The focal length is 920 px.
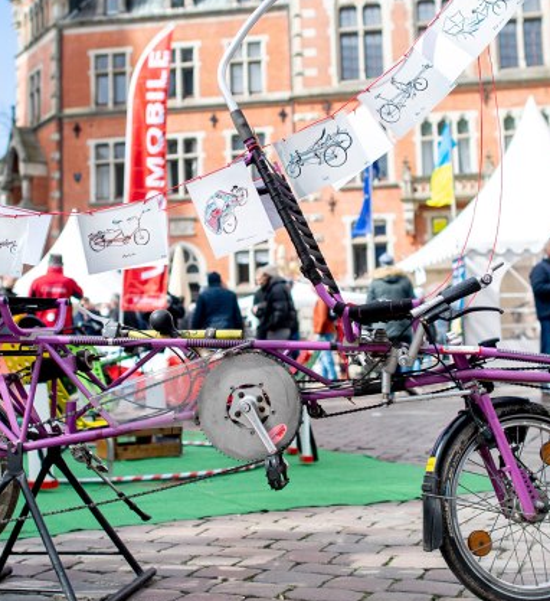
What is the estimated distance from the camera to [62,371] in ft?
12.2

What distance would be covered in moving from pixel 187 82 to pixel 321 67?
16.7ft

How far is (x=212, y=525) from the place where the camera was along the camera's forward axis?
4910 mm

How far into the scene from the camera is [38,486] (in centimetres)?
374

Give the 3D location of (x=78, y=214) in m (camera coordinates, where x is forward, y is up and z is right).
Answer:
(3.69, 0.34, -0.78)

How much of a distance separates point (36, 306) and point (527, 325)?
15999mm

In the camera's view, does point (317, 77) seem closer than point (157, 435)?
No

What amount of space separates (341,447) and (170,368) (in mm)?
4694

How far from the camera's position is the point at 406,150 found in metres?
28.5

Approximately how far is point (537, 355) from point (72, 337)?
5.58 ft

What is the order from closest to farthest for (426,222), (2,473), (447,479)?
(447,479) < (2,473) < (426,222)

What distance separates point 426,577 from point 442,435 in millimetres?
761

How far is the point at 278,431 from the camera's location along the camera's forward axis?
3.25m

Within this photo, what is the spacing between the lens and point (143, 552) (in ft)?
14.3

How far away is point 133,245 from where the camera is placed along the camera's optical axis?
3.84m

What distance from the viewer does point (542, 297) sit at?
11352mm

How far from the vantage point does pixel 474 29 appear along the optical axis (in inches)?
143

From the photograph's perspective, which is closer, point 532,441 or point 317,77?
point 532,441

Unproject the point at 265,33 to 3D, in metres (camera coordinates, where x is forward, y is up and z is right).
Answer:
(30.37, 8.86, -0.32)

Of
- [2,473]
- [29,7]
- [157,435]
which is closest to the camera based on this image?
[2,473]

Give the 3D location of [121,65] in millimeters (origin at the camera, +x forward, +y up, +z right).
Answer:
(31835, 8112, -5298)

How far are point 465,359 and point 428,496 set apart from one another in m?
0.51

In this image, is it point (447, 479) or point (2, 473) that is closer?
point (447, 479)
